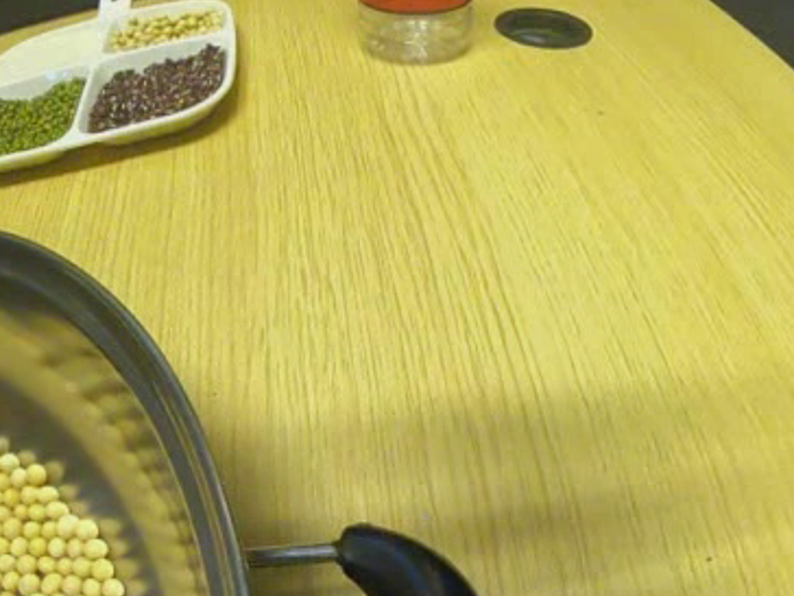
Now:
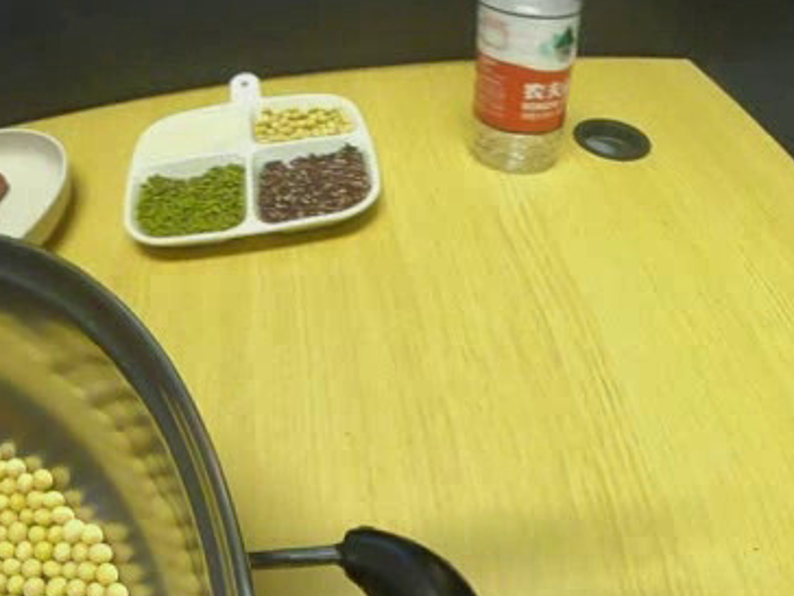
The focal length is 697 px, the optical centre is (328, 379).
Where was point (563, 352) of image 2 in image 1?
[452, 268]
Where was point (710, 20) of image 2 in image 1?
out of view
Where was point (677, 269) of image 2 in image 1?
[615, 165]
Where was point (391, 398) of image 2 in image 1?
[209, 335]
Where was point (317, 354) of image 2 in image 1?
[127, 284]
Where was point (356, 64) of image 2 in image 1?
out of view
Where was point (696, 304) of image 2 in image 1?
[642, 206]
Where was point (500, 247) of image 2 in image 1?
[381, 145]
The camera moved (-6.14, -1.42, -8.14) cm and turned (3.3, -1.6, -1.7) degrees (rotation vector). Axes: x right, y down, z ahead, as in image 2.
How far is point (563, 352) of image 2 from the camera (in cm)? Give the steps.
Same point in image 1: (452, 268)
Lens distortion: too large to triangulate
Depth by eye ≈ 31.8 cm
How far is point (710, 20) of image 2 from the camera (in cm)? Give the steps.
Same point in image 1: out of view, so can't triangulate
Depth by eye ≈ 44.9 cm
